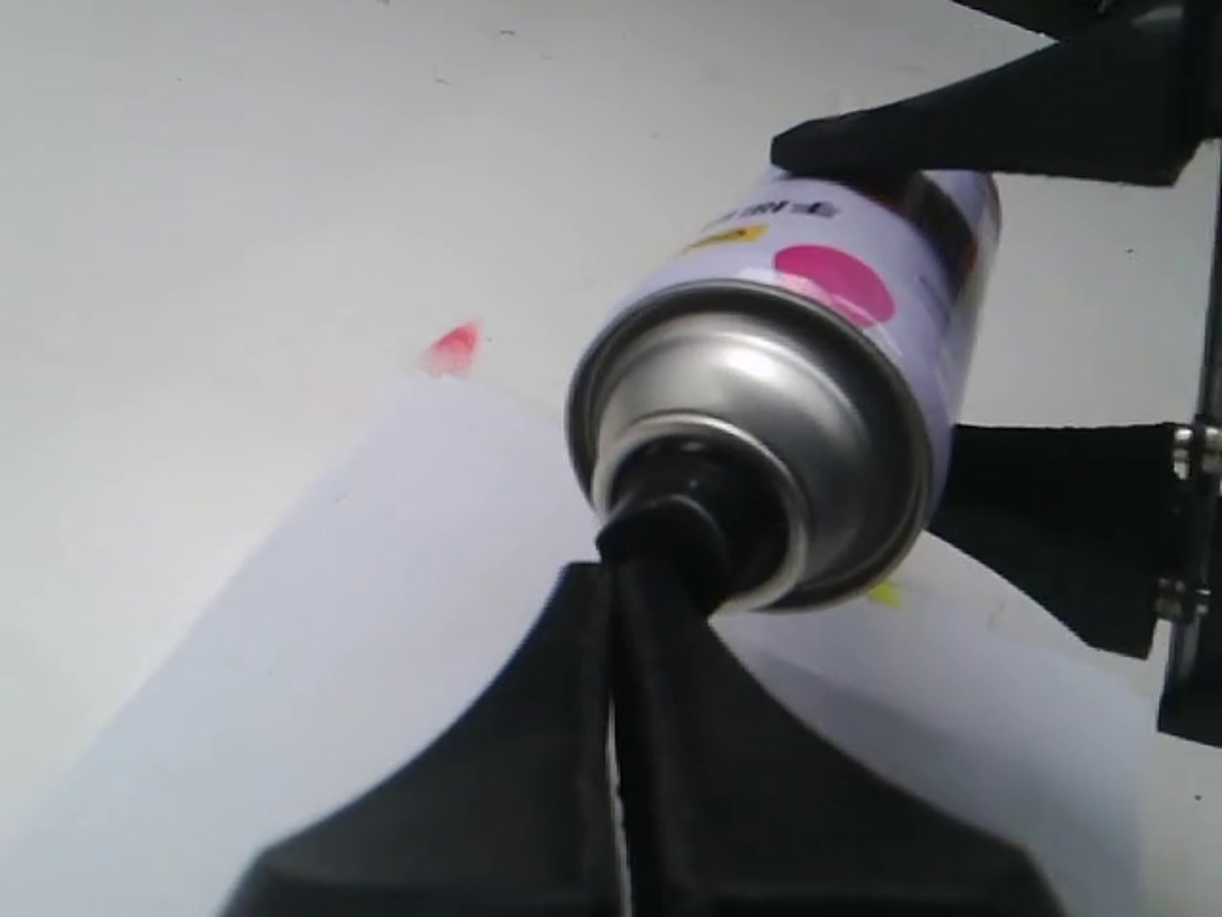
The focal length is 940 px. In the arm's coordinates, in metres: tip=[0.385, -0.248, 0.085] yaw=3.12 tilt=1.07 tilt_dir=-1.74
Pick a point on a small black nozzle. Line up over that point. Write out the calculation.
Small black nozzle: pixel (692, 512)
Where the gripper would land: (491, 878)
Gap right in the picture ≈ 0.006 m
Gap up in the picture ≈ 0.013 m
Picture right, in the arm's axes = (cos(yaw), sin(yaw)) = (cos(3.12), sin(3.12)) = (-1.000, 0.022)
Picture up, in the arm's axes = (-sin(yaw), cos(yaw)) = (-0.022, -1.000)
Move = gap right · picture right + gap up · picture up = 0.006 · (-1.000, 0.022) + 0.013 · (-0.022, -1.000) = (-0.006, -0.013) m
Goal = tip + move = (0.385, -0.248) + (-0.006, -0.013) = (0.379, -0.261) m
Distance to move = √((-0.006)² + (-0.013)²) = 0.014 m
Lined up to begin with (within 0.02 m)? 0.014 < 0.02, so yes
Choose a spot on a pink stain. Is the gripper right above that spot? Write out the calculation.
Pink stain: pixel (453, 344)
Where the gripper would land: (491, 878)
Gap right in the picture ≈ -0.022 m
Gap up in the picture ≈ 0.161 m
Picture right, in the arm's axes = (cos(yaw), sin(yaw)) = (cos(3.12), sin(3.12)) = (-1.000, 0.022)
Picture up, in the arm's axes = (-sin(yaw), cos(yaw)) = (-0.022, -1.000)
Move = gap right · picture right + gap up · picture up = -0.022 · (-1.000, 0.022) + 0.161 · (-0.022, -1.000) = (0.018, -0.161) m
Goal = tip + move = (0.385, -0.248) + (0.018, -0.161) = (0.403, -0.409) m
Distance to move = √(0.018² + (-0.161)²) = 0.162 m
Lined up (within 0.02 m)? 0.162 ≥ 0.02, so no
